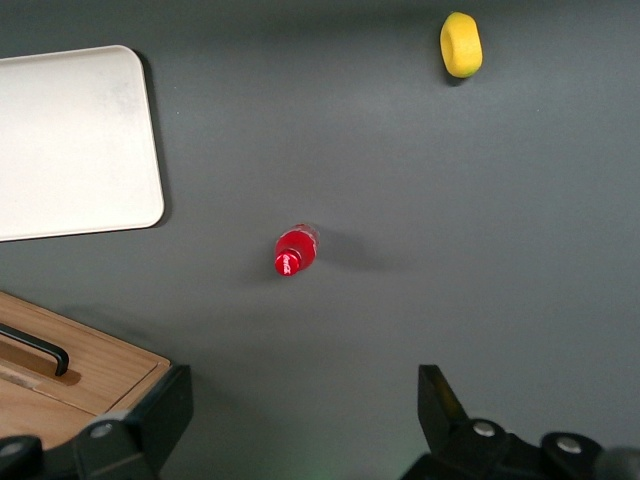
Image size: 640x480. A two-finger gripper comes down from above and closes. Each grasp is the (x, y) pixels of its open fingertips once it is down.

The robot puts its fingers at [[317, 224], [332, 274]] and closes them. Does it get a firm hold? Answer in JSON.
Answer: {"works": false, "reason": "misses"}

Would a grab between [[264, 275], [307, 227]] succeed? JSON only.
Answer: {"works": true}

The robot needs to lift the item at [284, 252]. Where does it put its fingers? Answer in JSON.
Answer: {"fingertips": [[282, 226], [306, 288]]}

